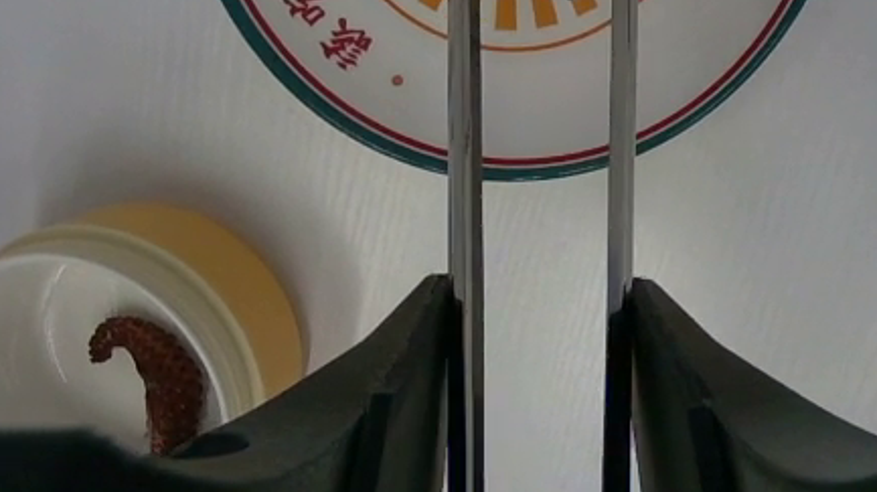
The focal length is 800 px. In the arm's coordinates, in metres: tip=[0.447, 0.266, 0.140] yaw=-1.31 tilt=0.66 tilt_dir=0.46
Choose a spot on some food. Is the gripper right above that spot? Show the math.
Food: pixel (169, 371)
Where the gripper would land: (593, 176)
Error right in the image ≈ -0.156 m
Error up in the image ≈ -0.077 m
Image right, in the arm's axes = (cos(yaw), sin(yaw)) = (cos(-1.31), sin(-1.31)) = (0.258, -0.966)
Image up, in the arm's axes = (-sin(yaw), cos(yaw)) = (0.966, 0.258)
Move = error right × image right + error up × image up = -0.156 × (0.258, -0.966) + (-0.077) × (0.966, 0.258) = (-0.115, 0.131) m
Target = tip + move = (0.447, 0.266) + (-0.115, 0.131) = (0.332, 0.397) m
Length of the move = √((-0.115)² + 0.131²) = 0.174 m
Lined up (within 0.02 m)? 0.174 ≥ 0.02, so no
